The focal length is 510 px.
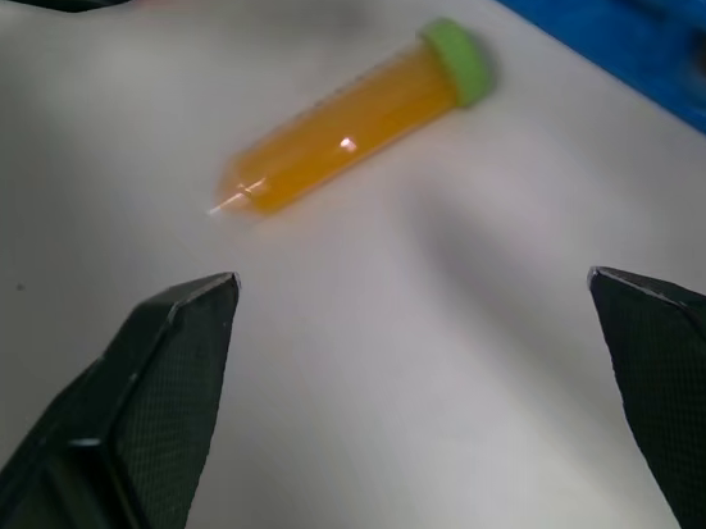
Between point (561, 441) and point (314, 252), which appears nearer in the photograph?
point (561, 441)

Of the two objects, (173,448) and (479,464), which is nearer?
(173,448)

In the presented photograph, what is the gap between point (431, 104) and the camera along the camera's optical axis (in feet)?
0.636

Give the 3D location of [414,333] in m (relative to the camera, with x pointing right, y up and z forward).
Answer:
(0.022, -0.024, 0.181)

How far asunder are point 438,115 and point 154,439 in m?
0.170

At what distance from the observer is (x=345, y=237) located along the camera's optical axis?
0.656 feet

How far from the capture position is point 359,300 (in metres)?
0.190

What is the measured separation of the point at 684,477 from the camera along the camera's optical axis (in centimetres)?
7.1

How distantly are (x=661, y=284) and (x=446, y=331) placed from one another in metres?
0.101

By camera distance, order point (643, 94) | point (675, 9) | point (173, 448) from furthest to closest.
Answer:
point (643, 94) → point (675, 9) → point (173, 448)

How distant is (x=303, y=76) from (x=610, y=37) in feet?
0.430

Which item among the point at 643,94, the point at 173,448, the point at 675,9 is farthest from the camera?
the point at 643,94

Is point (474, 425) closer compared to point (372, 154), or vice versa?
point (474, 425)

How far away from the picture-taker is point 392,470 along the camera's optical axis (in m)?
0.168

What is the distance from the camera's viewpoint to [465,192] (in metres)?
0.193

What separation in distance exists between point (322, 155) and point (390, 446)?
10.9 cm

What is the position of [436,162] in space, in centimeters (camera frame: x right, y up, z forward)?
(3.3, 4.1, 20.0)

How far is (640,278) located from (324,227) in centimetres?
13.3

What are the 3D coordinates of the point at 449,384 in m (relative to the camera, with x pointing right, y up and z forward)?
(0.033, -0.041, 0.172)

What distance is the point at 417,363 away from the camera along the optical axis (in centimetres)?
17.7

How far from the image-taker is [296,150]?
0.638ft

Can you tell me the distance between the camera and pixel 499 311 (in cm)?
17.5

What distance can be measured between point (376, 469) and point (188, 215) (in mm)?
131
